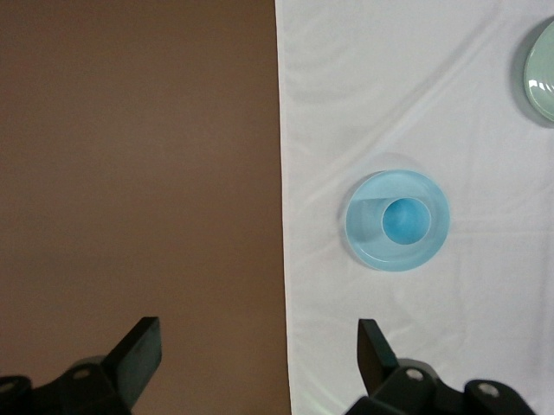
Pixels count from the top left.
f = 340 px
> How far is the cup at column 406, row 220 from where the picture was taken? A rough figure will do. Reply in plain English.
Relative to the camera, the cup at column 406, row 220 sits at a depth of 59 cm.
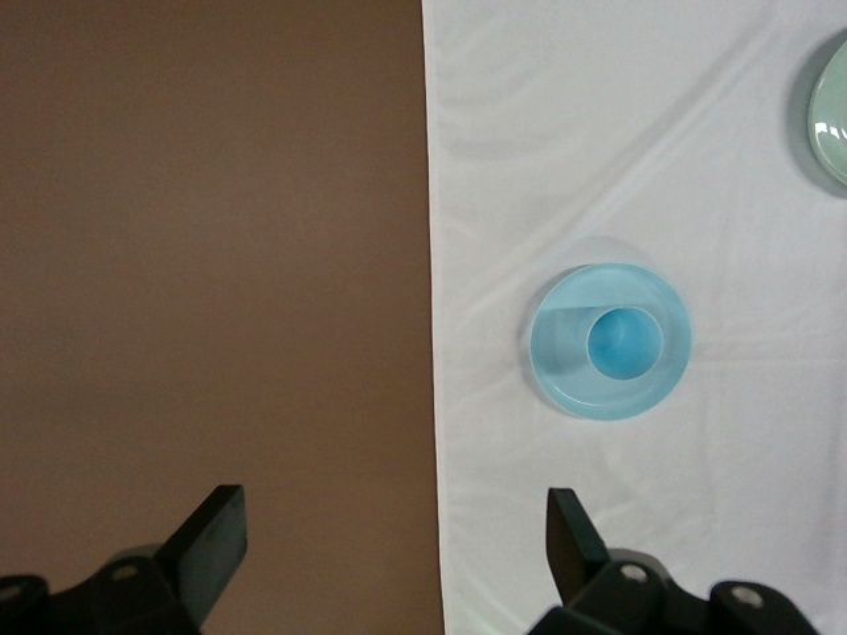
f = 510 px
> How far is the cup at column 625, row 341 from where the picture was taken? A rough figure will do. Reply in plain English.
Relative to the camera, the cup at column 625, row 341 sits at a depth of 58 cm.
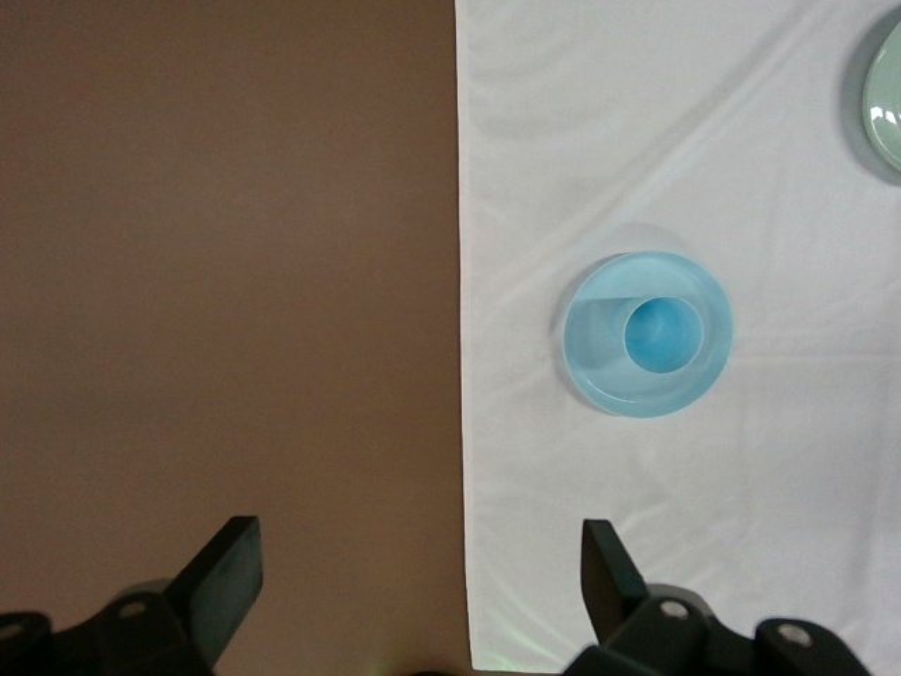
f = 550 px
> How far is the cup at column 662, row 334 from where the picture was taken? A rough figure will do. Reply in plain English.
Relative to the camera, the cup at column 662, row 334 sits at a depth of 59 cm.
